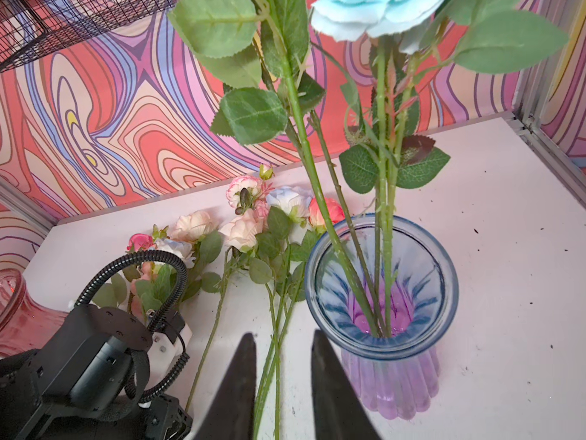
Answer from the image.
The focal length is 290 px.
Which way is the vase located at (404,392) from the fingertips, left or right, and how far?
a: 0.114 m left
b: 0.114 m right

b

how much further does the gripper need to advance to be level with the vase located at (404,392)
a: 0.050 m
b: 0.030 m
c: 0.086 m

c

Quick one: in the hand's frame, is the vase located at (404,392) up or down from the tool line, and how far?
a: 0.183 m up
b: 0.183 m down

b

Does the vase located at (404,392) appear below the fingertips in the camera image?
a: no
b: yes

b

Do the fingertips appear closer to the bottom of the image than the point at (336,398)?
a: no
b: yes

a

